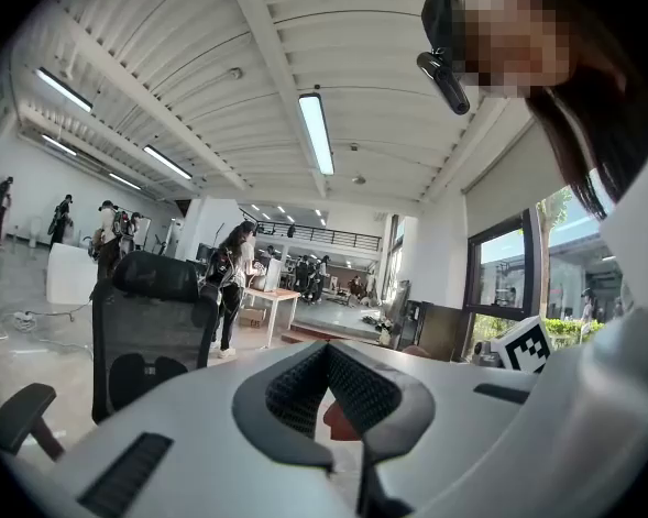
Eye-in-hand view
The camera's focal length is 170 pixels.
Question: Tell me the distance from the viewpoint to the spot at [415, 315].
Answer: 1.366 m.

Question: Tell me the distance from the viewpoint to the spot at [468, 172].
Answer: 1.600 m.

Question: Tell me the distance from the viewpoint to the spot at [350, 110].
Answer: 1.498 m.

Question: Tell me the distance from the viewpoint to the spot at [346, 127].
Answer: 1.746 m.

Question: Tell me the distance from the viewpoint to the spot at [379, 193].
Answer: 3.097 m.

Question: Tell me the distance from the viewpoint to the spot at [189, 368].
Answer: 0.464 m.

